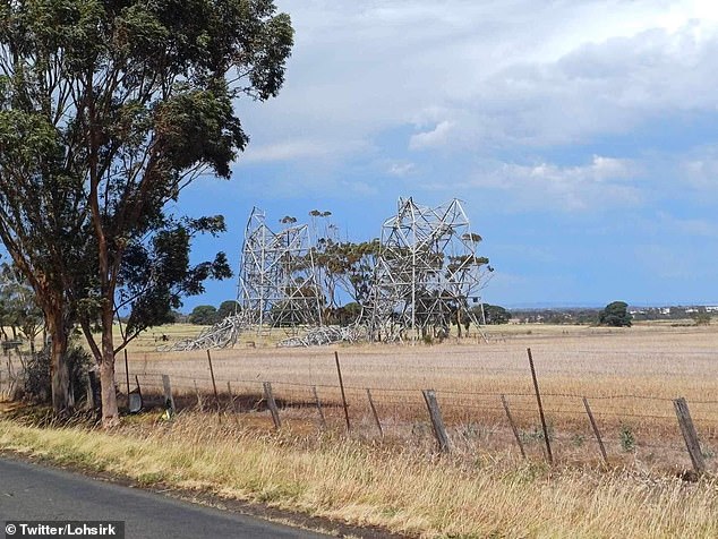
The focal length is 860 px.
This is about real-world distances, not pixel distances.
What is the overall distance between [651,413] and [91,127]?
1498 cm

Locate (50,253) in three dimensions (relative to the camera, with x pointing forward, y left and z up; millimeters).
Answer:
(20250, 7288, 388)

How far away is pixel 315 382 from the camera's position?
113 ft

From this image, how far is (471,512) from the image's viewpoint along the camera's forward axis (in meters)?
8.96

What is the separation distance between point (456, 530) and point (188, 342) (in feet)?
229

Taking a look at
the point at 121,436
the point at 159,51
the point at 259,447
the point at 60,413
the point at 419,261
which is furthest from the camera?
the point at 419,261

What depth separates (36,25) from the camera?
17.3 m

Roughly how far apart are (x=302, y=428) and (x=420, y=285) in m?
57.6

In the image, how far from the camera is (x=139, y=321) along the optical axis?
22578mm

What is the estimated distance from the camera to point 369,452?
40.2 feet

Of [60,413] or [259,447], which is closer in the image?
[259,447]

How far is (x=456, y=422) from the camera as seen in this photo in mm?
19953

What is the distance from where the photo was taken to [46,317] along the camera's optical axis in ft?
79.5

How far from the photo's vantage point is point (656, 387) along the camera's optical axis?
89.7 ft

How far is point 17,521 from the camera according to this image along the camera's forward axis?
8984 mm

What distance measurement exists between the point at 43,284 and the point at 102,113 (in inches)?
231

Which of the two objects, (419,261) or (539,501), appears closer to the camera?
(539,501)

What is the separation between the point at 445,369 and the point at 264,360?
1672 cm

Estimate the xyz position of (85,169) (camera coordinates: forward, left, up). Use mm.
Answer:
(20500, 6539, 2396)

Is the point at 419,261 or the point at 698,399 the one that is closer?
the point at 698,399

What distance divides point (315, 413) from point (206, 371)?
19.6 metres

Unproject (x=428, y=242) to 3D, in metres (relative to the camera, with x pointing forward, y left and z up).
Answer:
(73.44, -5.97, 2.28)

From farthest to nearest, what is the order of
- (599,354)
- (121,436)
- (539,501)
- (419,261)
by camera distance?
(419,261) > (599,354) > (121,436) > (539,501)
